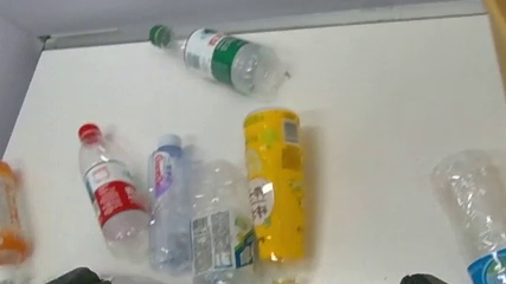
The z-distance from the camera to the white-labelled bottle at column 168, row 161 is 65.2 cm.
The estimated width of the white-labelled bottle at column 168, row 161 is 5.1 cm.
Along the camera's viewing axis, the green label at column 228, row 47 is 65.4 cm out.
